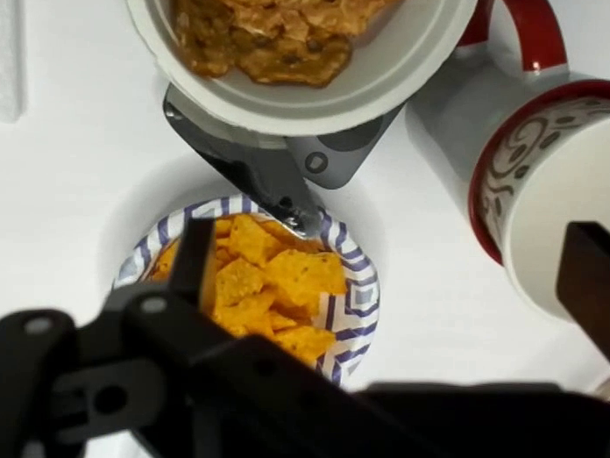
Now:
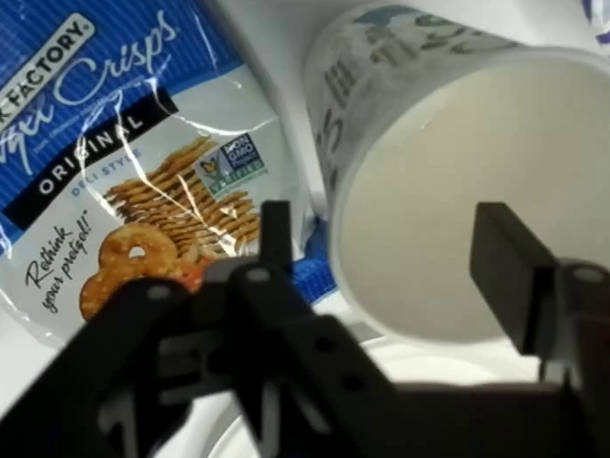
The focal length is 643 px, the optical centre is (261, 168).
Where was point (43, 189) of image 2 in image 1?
out of view
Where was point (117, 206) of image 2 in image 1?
out of view
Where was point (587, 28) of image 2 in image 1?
hidden
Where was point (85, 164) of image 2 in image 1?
out of view
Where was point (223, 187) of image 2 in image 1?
out of view
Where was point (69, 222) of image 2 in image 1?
out of view
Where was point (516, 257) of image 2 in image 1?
on the gripper
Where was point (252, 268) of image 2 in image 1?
on the gripper
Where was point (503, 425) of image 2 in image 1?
on the gripper
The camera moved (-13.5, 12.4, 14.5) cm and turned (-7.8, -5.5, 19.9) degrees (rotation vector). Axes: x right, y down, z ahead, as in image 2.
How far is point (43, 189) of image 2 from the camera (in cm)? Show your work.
Same point in image 1: out of view, so can't triangulate
Estimated depth: about 23.5 cm
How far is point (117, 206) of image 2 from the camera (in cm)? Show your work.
Same point in image 1: out of view, so can't triangulate
Estimated depth: about 24.8 cm
